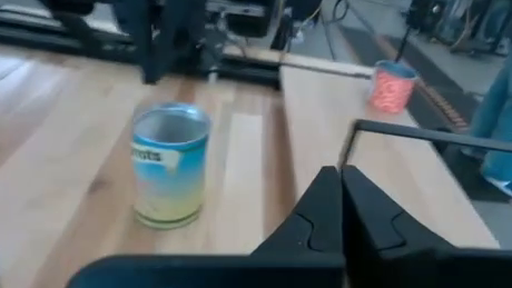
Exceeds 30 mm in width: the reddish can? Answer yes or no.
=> yes
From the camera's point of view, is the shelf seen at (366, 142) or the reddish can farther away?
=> the reddish can
